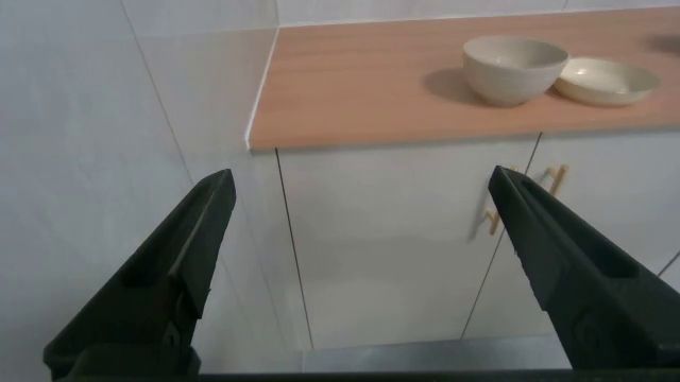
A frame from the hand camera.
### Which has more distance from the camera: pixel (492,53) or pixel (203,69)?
Pixel (492,53)

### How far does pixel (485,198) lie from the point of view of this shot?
~58.3 cm

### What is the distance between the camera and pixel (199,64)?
~31.3 cm

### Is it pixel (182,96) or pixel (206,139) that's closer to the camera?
Pixel (182,96)

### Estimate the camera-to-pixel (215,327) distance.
~32.1 cm

